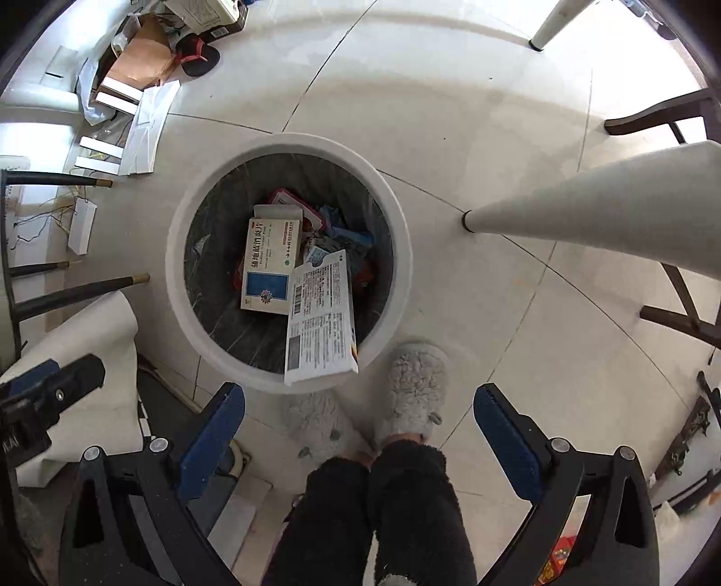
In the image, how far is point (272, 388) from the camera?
25.4cm

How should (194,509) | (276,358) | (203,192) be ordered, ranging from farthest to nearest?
(194,509), (276,358), (203,192)

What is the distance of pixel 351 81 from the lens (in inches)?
16.06

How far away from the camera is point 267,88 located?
41.6cm

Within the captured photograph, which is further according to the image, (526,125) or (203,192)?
(526,125)

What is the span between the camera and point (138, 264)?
51.7 cm

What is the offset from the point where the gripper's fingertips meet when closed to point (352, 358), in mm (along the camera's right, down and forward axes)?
(-7, 4, 104)

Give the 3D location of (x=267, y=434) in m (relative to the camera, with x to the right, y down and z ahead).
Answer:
(-0.212, 0.288, 0.582)

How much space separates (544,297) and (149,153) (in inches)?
36.57

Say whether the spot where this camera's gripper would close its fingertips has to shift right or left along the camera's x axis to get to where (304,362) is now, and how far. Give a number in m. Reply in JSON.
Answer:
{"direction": "left", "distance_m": 0.050}

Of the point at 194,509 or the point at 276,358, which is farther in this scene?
the point at 194,509

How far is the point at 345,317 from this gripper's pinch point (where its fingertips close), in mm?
130

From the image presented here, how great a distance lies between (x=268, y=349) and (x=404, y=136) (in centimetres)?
42.3

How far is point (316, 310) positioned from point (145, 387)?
1.936 ft

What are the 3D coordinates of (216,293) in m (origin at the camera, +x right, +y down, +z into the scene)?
(-0.170, -0.020, 0.303)

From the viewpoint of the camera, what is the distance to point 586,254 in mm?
449

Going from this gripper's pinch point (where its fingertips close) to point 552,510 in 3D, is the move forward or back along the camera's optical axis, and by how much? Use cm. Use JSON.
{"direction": "back", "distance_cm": 8.8}

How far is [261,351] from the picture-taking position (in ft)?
0.968

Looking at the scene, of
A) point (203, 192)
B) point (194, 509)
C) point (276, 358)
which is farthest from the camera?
point (194, 509)

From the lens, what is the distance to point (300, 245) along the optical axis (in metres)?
0.341

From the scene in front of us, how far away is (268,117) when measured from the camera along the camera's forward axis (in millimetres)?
433

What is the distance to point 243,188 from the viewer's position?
271 mm

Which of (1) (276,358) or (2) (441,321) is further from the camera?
(2) (441,321)

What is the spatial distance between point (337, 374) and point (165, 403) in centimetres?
58.2

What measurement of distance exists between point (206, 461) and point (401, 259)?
20.1cm

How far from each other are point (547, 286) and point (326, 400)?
0.495 metres

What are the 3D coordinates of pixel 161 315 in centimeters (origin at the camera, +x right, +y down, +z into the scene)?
(-46.7, 1.2, 54.1)
